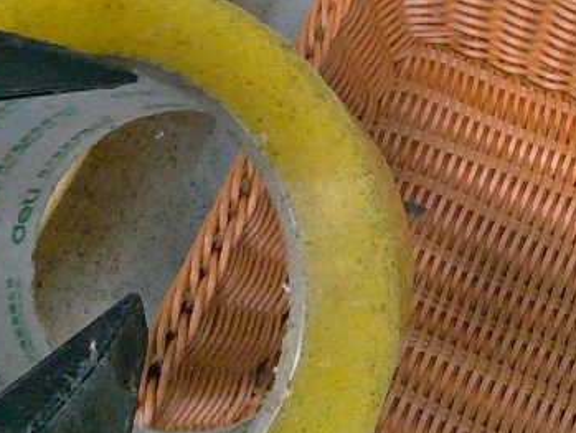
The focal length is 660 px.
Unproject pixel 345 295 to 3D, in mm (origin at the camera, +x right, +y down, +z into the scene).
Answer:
(9, 12, 101)

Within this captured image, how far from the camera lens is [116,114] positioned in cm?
14.7

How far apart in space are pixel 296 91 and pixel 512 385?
20.6cm

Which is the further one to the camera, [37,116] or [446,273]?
[446,273]

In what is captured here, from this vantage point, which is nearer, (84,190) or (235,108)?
(235,108)

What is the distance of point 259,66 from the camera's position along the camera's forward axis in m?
0.105

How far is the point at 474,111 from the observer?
296 millimetres

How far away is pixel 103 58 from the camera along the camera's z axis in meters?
0.110

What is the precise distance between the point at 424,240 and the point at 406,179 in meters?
0.028

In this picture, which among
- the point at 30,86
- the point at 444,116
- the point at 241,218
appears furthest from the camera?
the point at 444,116

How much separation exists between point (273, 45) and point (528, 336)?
0.211 m

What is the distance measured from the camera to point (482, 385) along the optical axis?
0.874ft

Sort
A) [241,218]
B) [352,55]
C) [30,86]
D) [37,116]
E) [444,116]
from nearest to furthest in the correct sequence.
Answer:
[30,86]
[37,116]
[241,218]
[352,55]
[444,116]

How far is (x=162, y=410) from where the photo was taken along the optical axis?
0.223 m

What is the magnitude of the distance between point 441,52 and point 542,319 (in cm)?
13.1

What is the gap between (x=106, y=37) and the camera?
109 millimetres

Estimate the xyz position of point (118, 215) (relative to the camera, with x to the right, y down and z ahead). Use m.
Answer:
(-0.075, -0.001, 0.302)

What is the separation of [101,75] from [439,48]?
232mm

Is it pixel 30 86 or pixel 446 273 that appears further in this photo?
pixel 446 273

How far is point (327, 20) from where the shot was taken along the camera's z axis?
0.828 feet

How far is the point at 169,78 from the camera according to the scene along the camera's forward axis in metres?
0.109

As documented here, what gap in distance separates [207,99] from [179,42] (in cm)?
1.0

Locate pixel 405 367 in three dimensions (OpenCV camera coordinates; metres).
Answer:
(0.048, 0.061, 0.268)
